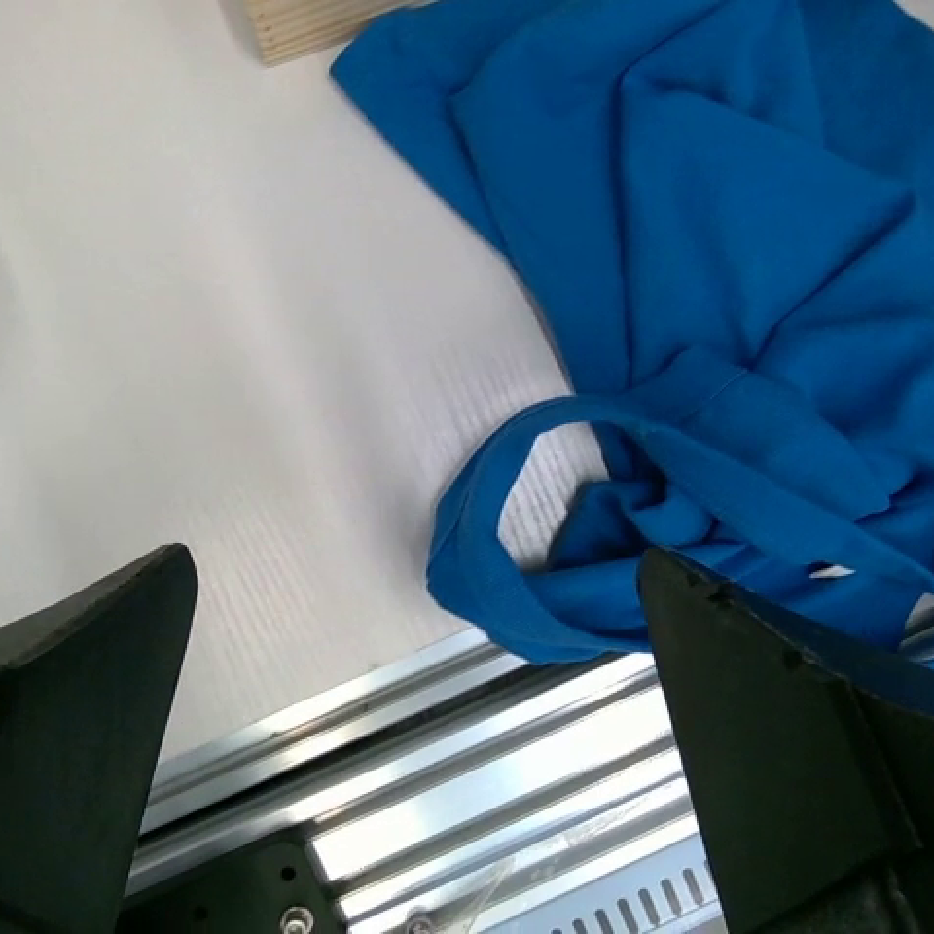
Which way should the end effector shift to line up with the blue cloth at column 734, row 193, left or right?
Right.

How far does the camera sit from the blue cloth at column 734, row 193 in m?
Around 0.311 m.

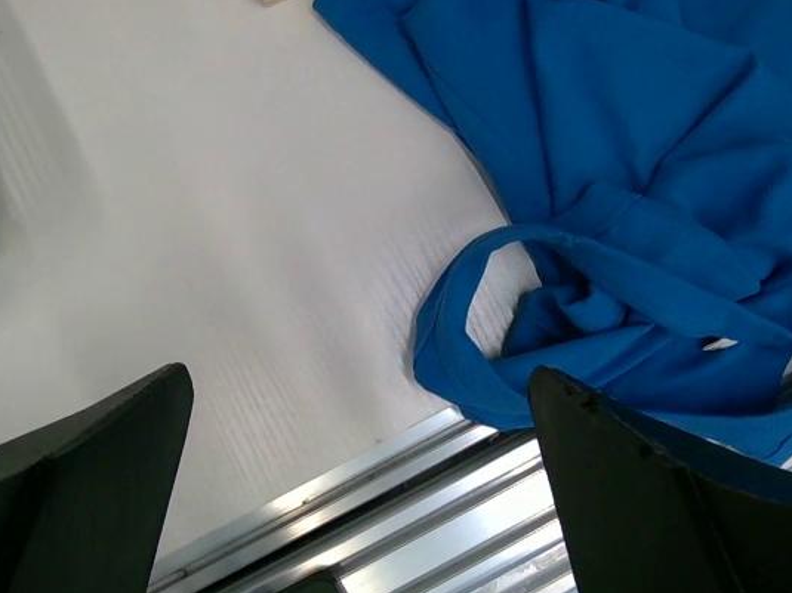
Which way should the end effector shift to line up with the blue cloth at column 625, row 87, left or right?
Right.

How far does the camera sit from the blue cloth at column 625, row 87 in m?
Around 0.318 m.

